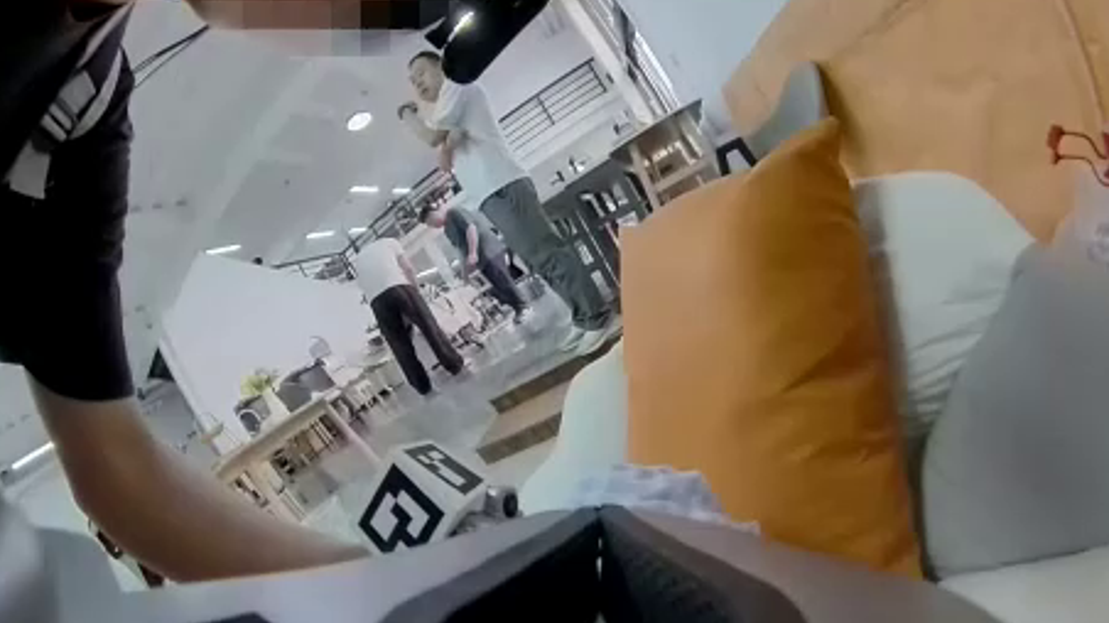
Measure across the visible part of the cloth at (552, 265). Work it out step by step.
Actual size ≈ 78.6 cm
Edges: (502, 190), (594, 327)
Size in the image = √((594 - 502)² + (327 - 190)²) = 165 px
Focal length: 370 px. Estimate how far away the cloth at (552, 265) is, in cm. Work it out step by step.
Depth = focal length × actual size / size in the image = 370 × 78.6 / 165 = 176.3 cm
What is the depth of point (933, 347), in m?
0.304
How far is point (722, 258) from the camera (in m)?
0.386
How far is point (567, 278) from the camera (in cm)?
173.0
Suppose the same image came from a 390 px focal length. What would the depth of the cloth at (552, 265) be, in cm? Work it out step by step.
Depth = focal length × actual size / size in the image = 390 × 78.6 / 165 = 185.8 cm
